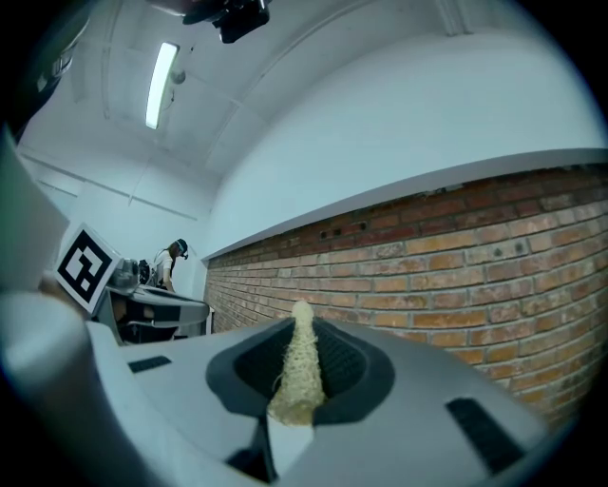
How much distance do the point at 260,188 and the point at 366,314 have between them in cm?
99.8

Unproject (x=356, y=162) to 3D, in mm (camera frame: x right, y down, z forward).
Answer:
(194, -316, 472)

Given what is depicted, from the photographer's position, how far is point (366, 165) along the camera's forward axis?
44.1 cm

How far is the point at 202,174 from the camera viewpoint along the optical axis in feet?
7.53

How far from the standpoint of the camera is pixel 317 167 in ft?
2.00

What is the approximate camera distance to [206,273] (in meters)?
2.08

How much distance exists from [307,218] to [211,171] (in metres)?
2.85

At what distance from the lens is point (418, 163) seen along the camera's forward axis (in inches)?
12.64

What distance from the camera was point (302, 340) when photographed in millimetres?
97

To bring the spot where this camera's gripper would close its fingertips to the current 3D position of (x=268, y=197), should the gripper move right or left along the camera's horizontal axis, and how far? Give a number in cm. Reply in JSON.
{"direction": "left", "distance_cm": 21.8}

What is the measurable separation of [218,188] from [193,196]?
0.51m

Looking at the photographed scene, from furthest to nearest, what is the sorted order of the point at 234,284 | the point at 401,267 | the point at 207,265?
the point at 207,265 > the point at 234,284 > the point at 401,267

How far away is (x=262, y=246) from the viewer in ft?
3.34

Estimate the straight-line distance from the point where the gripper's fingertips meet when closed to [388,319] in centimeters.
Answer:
44.6

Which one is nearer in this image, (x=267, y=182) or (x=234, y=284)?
(x=267, y=182)

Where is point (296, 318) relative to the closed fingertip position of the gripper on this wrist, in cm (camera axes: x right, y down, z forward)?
(0.1, 0.5, 0.5)

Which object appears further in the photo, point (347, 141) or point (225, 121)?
point (225, 121)

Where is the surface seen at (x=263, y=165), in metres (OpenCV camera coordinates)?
(-0.344, -0.692, 1.092)

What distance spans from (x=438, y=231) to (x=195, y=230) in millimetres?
2947

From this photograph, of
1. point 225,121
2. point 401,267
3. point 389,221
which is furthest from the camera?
point 225,121

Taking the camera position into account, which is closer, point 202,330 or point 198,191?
point 202,330

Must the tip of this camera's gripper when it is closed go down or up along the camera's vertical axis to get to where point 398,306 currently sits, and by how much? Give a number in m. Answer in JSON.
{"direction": "down", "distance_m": 0.138}

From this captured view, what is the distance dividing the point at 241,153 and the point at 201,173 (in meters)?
1.07

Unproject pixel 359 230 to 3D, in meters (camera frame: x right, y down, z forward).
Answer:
(0.223, -0.067, 0.558)

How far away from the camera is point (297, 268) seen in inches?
28.92

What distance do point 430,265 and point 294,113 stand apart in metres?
1.49

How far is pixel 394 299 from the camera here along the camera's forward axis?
0.41 meters
